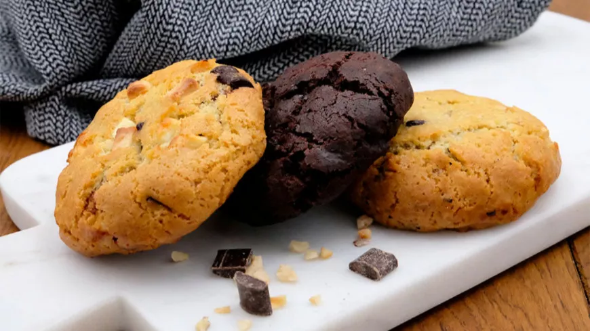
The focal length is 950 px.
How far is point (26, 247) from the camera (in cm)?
32.2
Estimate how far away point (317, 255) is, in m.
0.311
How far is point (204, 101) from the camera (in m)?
0.308
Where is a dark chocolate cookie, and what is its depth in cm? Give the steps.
Pixel: (322, 133)
Endpoints: (243, 221), (387, 59)
Apparent size = √((387 − 243)² + (221 − 59)²) = 217 px
Actual size ≈ 7.0 cm
Distance = focal length × actual size ÷ apparent size = 950 × 7.0 ÷ 217 = 30.6 cm
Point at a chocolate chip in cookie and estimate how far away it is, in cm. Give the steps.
Pixel: (231, 77)
Endpoints: (213, 69), (253, 86)
Apparent size = √((253 − 213)² + (86 − 69)²) = 43 px
Actual size ≈ 1.4 cm
Distance = focal length × actual size ÷ apparent size = 950 × 1.4 ÷ 43 = 30.9 cm
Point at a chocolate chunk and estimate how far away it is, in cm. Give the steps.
Pixel: (374, 264)
Endpoints: (348, 267), (397, 261)
Apparent size = √((397 − 348)² + (267 − 261)²) = 49 px
Actual size ≈ 1.5 cm
Distance = focal length × actual size ÷ apparent size = 950 × 1.5 ÷ 49 = 29.1 cm
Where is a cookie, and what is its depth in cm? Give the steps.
Pixel: (459, 166)
Endpoints: (351, 192), (555, 143)
Apparent size = √((555 − 351)² + (192 − 143)²) = 210 px
Actual size ≈ 7.0 cm
Distance = focal length × actual size ÷ apparent size = 950 × 7.0 ÷ 210 = 31.7 cm
